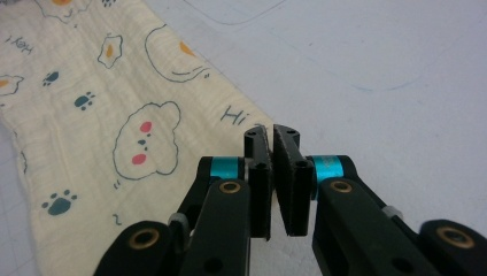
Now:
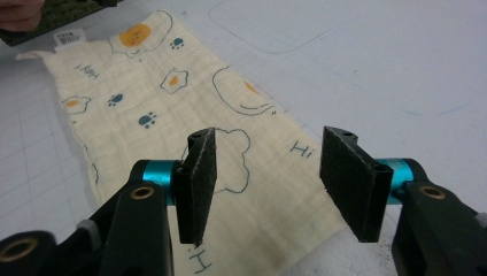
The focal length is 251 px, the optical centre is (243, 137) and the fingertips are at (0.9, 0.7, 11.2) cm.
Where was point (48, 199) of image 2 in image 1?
out of view
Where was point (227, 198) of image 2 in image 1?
[156, 181]
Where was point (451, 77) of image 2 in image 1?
[406, 50]
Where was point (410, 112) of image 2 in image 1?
[361, 88]
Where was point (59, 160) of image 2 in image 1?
out of view
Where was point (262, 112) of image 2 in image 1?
[194, 76]
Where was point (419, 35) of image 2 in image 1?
[380, 4]
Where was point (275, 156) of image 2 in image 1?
[204, 129]
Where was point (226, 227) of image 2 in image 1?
[150, 212]
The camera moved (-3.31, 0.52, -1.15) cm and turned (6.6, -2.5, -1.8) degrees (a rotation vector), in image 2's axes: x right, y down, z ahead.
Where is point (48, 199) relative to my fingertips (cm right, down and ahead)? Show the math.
In image 1: out of view, so can't triangulate
Depth by eye ≈ 17.8 cm
Right of the camera ≈ -14.0 cm
Down from the camera ≈ 4.4 cm
Offset = (right, down, depth) - fingertips = (-14.0, 4.4, 17.8) - (0.9, 0.7, 11.2) = (-14.9, 3.7, 6.6) cm
Between the fingers? no
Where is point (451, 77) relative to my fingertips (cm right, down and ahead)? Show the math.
In image 1: (406, 50)
Lens distortion: small
With the camera's turn undone = (406, 50) rotated by (-6.6, 2.5, 1.8) degrees = (419, 84)
Parallax in x = 419 - 451 = -32 px
Pixels from centre = 419 - 243 = 176 px
Depth = (focal length * move right - pixels from centre * move ahead) / parallax = (251 * (-3.31) - 176 * (-1.15)) / (-32) = (-830.81 - (-202.4)) / (-32) = -628.41 / (-32) = 19.6 cm
Right of the camera ≈ 16.5 cm
Down from the camera ≈ -4.8 cm
Offset = (right, down, depth) - fingertips = (16.5, -4.8, 19.6) - (0.9, 0.7, 11.2) = (15.6, -5.5, 8.4) cm
Between the fingers? no
